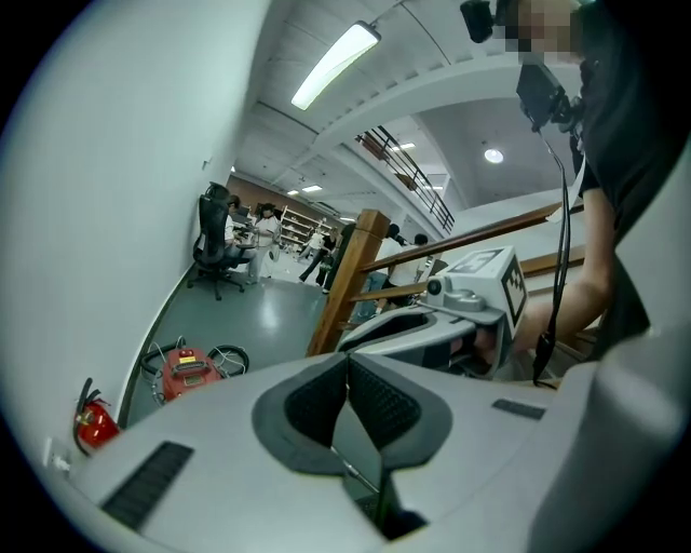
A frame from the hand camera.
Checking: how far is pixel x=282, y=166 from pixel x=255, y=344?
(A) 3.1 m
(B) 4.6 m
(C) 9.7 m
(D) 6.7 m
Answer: B
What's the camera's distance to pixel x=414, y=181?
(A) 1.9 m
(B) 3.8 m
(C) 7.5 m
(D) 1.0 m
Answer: B
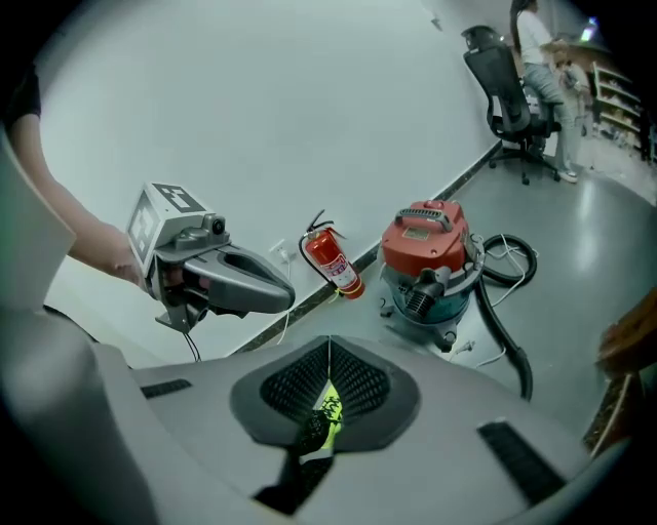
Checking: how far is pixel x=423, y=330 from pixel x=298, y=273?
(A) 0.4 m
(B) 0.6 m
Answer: B
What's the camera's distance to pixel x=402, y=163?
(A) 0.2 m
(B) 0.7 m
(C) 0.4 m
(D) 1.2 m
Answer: B
